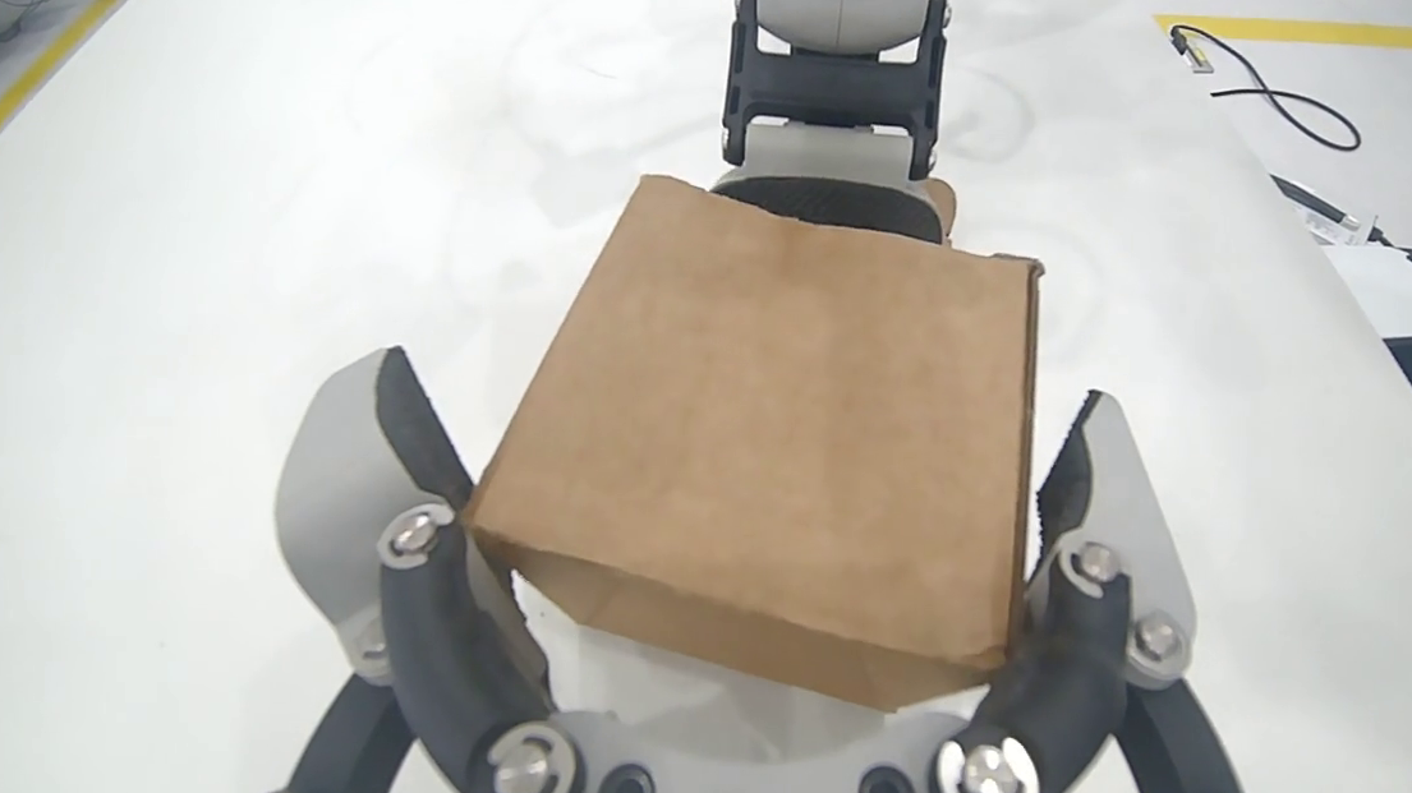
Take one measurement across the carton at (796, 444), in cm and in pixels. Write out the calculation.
Real span ~ 8.4 cm
Endpoints: (533, 379), (1027, 502)
Span in pixels = sqrt((1027 - 533)**2 + (502 - 379)**2) = 509 px
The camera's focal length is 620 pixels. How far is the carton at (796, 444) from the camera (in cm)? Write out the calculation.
Depth = focal length * real span / span in pixels = 620 * 8.4 / 509 = 10.2 cm
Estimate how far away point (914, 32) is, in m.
0.13
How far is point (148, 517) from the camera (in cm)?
16.6
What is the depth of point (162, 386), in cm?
18.9
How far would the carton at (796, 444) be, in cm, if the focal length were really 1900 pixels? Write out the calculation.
Depth = focal length * real span / span in pixels = 1900 * 8.4 / 509 = 31.4 cm
